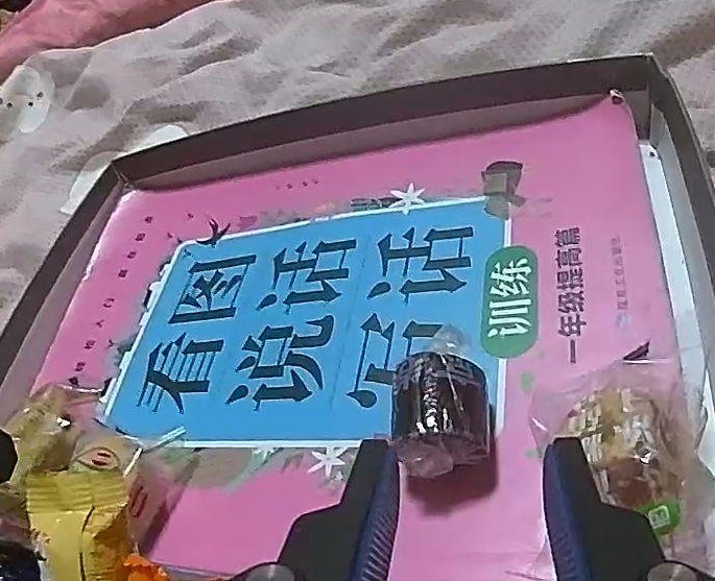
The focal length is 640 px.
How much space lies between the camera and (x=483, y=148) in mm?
282

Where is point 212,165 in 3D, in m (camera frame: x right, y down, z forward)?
(-0.081, -0.068, 0.342)

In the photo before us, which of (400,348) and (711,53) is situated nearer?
(400,348)

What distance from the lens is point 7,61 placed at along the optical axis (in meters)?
0.655

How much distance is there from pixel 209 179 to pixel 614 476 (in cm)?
27.9

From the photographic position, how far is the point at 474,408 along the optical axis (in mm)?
174

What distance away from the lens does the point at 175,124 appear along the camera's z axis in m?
0.414

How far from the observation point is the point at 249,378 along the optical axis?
23.7 cm

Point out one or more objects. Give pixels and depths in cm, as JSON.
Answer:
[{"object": "dark round sweet", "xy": [441, 397], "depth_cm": 17.2}, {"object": "lumpy nut bar", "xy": [629, 439], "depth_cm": 12.9}, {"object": "glossy pink book", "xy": [316, 293], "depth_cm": 25.6}]

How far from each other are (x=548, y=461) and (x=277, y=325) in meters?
0.157

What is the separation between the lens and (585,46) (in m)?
0.290

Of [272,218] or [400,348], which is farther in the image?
[272,218]

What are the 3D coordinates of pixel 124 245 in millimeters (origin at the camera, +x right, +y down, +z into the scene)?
(-128, -24, 334)

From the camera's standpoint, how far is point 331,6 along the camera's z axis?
447mm

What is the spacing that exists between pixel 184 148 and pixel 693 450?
0.297 m

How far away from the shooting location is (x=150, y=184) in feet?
1.173

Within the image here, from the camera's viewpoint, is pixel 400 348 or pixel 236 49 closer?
pixel 400 348

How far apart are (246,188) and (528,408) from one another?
20.2 cm
